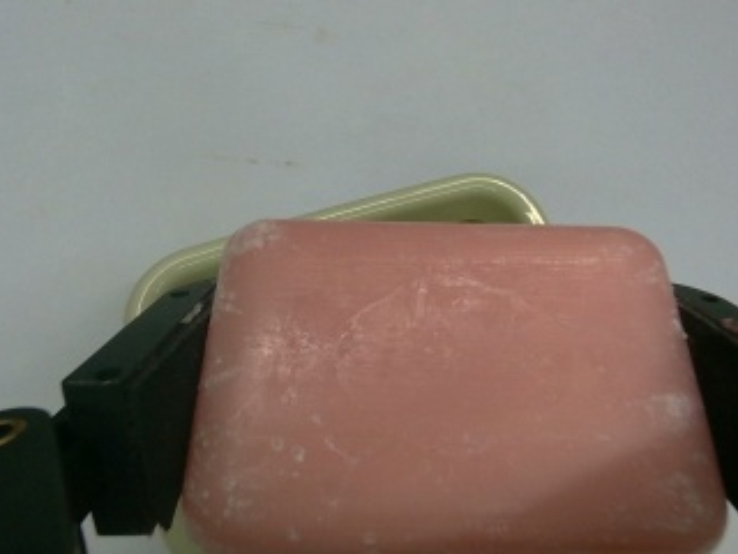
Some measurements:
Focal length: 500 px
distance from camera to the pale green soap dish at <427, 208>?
15.2 cm

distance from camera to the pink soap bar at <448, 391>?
6.8 cm

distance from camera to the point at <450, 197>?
15.2 cm

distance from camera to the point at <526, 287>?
7.5 cm

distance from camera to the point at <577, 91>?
21.6 cm

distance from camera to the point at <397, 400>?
6.8 cm

